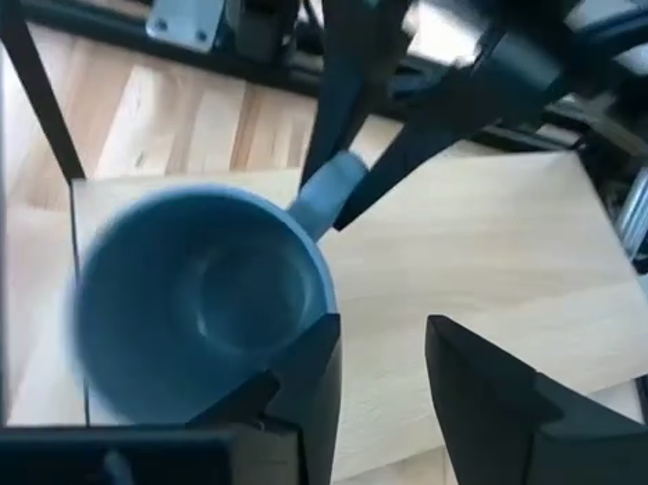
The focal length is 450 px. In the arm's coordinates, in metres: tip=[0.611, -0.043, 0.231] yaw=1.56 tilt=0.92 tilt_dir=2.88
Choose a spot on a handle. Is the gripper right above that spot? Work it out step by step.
Handle: pixel (323, 195)
Spot straight below the gripper: (259, 445)
Offset right in the picture ≈ -0.010 m, ignoring height (the point only appears right of the landing spot because of the viewpoint)
Offset up in the picture ≈ 0.058 m
Picture right, in the arm's axes = (cos(yaw), sin(yaw)) = (cos(1.56), sin(1.56)) = (0.011, 1.000)
Picture up, in the arm's axes = (-sin(yaw), cos(yaw)) = (-1.000, 0.011)
Move = offset right · picture right + offset up · picture up = -0.010 · (0.011, 1.000) + 0.058 · (-1.000, 0.011) = (-0.058, -0.009) m
Goal = tip + move = (0.611, -0.043) + (-0.058, -0.009) = (0.553, -0.052) m
Length of the move = √((-0.058)² + (-0.009)²) = 0.059 m
Lined up (within 0.02 m)? 0.059 ≥ 0.02, so no
